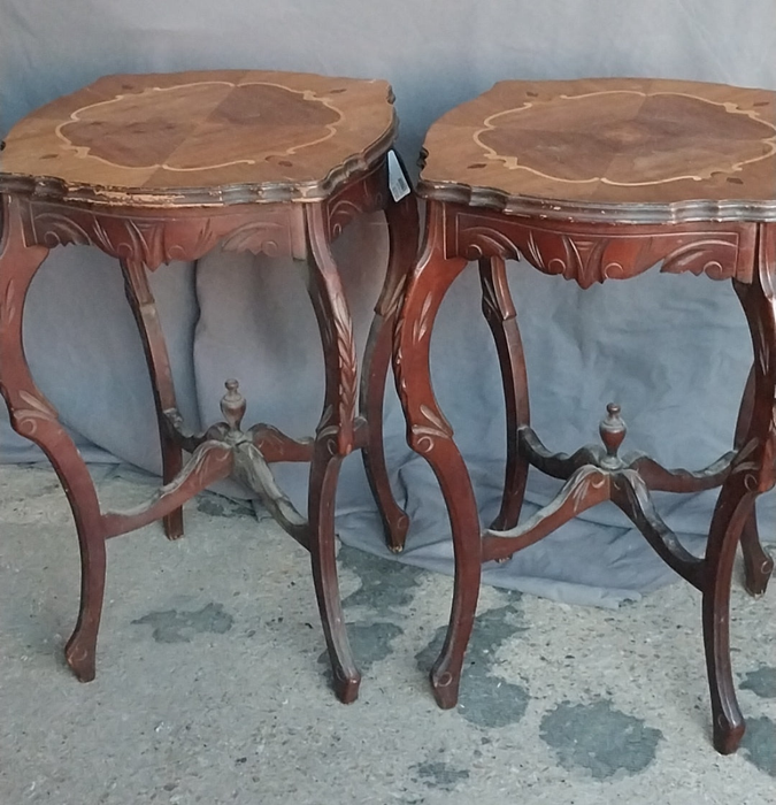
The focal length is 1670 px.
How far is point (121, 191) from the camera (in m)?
1.987
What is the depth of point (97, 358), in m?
2.852
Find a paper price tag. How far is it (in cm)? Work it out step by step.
Position in the image: (397, 177)
Edges: (391, 150), (401, 198)
Apparent span = sqrt((401 - 391)^2 + (198 - 150)^2) = 49 px
Real span: about 6.6 cm
Depth = focal length * real span / apparent span = 1670 * 6.6 / 49 = 224.9 cm
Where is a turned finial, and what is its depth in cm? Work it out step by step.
Position in the image: (612, 432)
Edges: (612, 464), (613, 403)
Apparent span = sqrt((613 - 612)^2 + (464 - 403)^2) = 61 px
Real span: about 8.5 cm
Depth = focal length * real span / apparent span = 1670 * 8.5 / 61 = 232.7 cm
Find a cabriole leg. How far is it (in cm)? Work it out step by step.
Position in the image: (438, 443)
Edges: (428, 205), (455, 702)
Apparent span = sqrt((455 - 428)^2 + (702 - 205)^2) = 498 px
Real span: about 62.9 cm
Depth = focal length * real span / apparent span = 1670 * 62.9 / 498 = 210.9 cm
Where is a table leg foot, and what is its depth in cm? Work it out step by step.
Position in the image: (82, 656)
Edges: (79, 634), (84, 681)
Apparent span = sqrt((84 - 79)^2 + (681 - 634)^2) = 47 px
Real span: about 6.7 cm
Depth = focal length * real span / apparent span = 1670 * 6.7 / 47 = 238.1 cm
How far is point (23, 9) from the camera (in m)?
2.584
